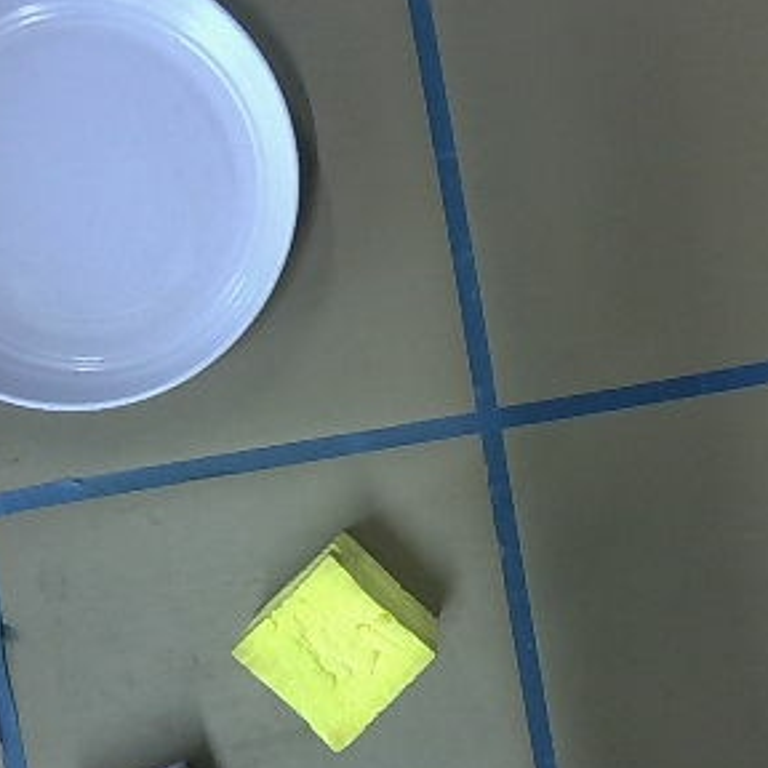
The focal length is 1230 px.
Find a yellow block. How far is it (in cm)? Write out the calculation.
Location: (342, 638)
Edge pixels: (284, 698), (397, 585)
Span in the image = √((397 − 284)² + (698 − 585)²) = 160 px
Physical span ≈ 6.6 cm
Distance = focal length × physical span / span in the image = 1230 × 6.6 / 160 = 50.7 cm
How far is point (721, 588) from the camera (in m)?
0.57
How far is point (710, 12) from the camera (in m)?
0.56
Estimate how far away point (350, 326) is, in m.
0.56
